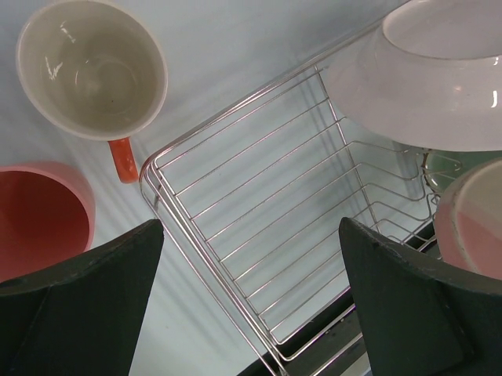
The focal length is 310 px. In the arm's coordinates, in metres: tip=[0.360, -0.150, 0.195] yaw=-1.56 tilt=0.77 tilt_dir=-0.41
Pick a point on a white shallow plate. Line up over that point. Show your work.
White shallow plate: at (422, 84)
Going straight down, the gripper lands at: (186, 177)
Error right in the picture ≈ 0.146 m
Error up in the picture ≈ 0.078 m
Picture right, in the arm's axes = (cos(yaw), sin(yaw)) = (cos(-1.56), sin(-1.56)) = (0.011, -1.000)
Picture up, in the arm's axes = (-sin(yaw), cos(yaw)) = (1.000, 0.011)
Move = error right × picture right + error up × picture up = 0.146 × (0.011, -1.000) + 0.078 × (1.000, 0.011) = (0.080, -0.145) m
Goal = tip + move = (0.360, -0.150) + (0.080, -0.145) = (0.440, -0.295) m
Distance to move = √(0.080² + (-0.145)²) = 0.166 m
Lined up to begin with (within 0.02 m)? 0.166 ≥ 0.02, so no
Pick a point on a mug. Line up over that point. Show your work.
Mug: at (91, 66)
Going straight down, the gripper lands at: (186, 177)
Error right in the picture ≈ -0.078 m
Error up in the picture ≈ 0.103 m
Picture right, in the arm's axes = (cos(yaw), sin(yaw)) = (cos(-1.56), sin(-1.56)) = (0.011, -1.000)
Picture up, in the arm's axes = (-sin(yaw), cos(yaw)) = (1.000, 0.011)
Move = error right × picture right + error up × picture up = -0.078 × (0.011, -1.000) + 0.103 × (1.000, 0.011) = (0.102, 0.079) m
Goal = tip + move = (0.360, -0.150) + (0.102, 0.079) = (0.462, -0.071) m
Distance to move = √(0.102² + 0.079²) = 0.129 m
Lined up to begin with (within 0.02 m)? 0.129 ≥ 0.02, so no
